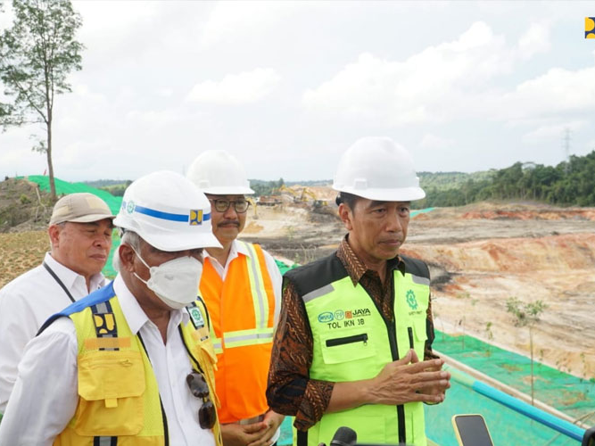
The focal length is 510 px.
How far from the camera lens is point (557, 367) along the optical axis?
31.4ft

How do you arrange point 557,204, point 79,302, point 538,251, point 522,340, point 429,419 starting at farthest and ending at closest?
point 557,204 > point 538,251 > point 522,340 > point 429,419 > point 79,302

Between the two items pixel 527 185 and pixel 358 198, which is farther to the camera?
pixel 527 185

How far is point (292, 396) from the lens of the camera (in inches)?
79.3

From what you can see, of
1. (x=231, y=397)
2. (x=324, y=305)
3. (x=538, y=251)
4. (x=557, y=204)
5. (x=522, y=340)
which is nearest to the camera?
(x=324, y=305)

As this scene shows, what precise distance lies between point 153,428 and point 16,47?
26.7 m

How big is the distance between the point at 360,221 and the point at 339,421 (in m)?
0.81

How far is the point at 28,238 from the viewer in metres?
18.6

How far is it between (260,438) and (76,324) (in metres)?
1.28

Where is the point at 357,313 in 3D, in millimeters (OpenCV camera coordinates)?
(239, 363, 2039)

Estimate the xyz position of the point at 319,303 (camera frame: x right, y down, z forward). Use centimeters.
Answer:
(9, 32, 204)

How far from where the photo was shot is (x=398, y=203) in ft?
7.00

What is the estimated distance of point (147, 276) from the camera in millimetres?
1693

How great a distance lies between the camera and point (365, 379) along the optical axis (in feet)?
6.48

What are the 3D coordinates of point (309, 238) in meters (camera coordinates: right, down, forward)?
(0.57, 0.77, 25.16)

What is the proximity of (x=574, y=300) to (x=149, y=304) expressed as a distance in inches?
612

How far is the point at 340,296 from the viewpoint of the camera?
2.06 metres

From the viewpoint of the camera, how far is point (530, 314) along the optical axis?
12.4m

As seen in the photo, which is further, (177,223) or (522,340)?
(522,340)

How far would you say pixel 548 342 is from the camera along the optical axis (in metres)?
11.4

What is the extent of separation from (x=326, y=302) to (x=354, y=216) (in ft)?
1.32

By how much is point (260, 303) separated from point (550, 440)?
1639 millimetres

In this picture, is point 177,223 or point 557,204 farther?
point 557,204
